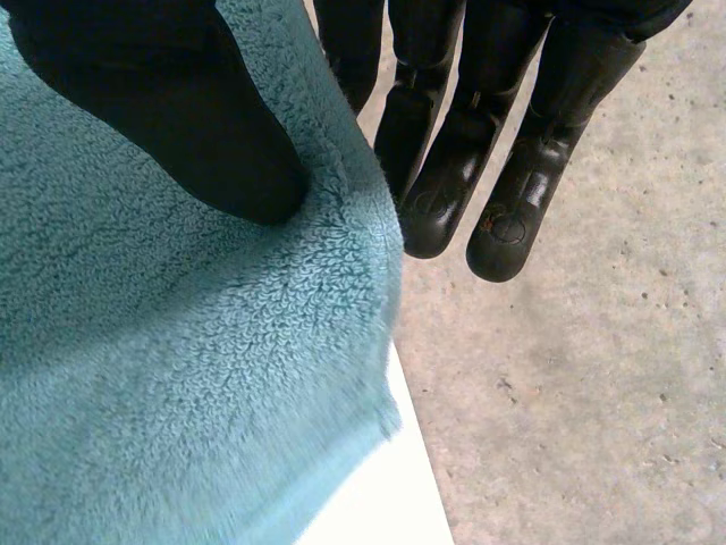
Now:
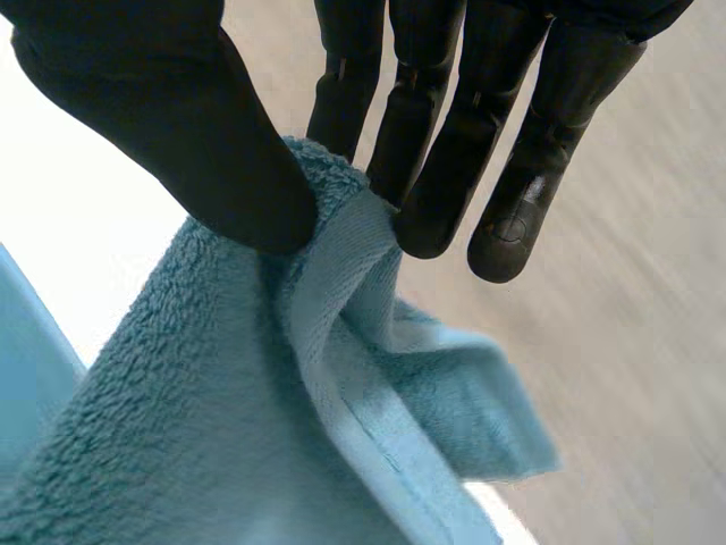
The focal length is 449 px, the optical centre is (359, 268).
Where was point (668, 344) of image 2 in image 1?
[707, 474]
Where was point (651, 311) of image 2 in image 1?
[705, 431]
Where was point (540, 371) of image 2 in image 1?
[552, 439]
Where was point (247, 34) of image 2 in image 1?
out of view
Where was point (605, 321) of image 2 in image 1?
[647, 419]
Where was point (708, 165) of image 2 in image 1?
out of view
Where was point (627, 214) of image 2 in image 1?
out of view
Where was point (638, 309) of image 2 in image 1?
[690, 422]
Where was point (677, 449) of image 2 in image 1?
out of view
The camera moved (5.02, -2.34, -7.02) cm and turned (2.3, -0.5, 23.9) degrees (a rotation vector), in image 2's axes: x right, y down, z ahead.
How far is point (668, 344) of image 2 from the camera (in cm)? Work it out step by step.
Same point in image 1: (707, 474)
Lens distortion: small
With the camera's turn undone = (707, 474) rotated by (-2.3, 0.5, -23.9) degrees = (776, 333)
Disparity in x = 776 - 668 = 108 px
Pixels from centre = 776 - 359 = 417 px
Depth = (focal length * move right - pixels from centre * move ahead) / disparity = (449 * 5.02 - 417 * (-7.02)) / 108 = (2253.98 - (-2927.34)) / 108 = 5181.32 / 108 = 48.0 cm
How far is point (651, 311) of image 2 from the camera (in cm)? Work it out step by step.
Same point in image 1: (705, 431)
Lens distortion: small
With the camera's turn undone = (705, 431) rotated by (-2.3, 0.5, -23.9) degrees = (755, 294)
Disparity in x = 755 - 651 = 104 px
Pixels from centre = 755 - 359 = 396 px
Depth = (focal length * move right - pixels from centre * move ahead) / disparity = (449 * 5.02 - 396 * (-7.02)) / 104 = (2253.98 - (-2779.92)) / 104 = 5033.9 / 104 = 48.4 cm
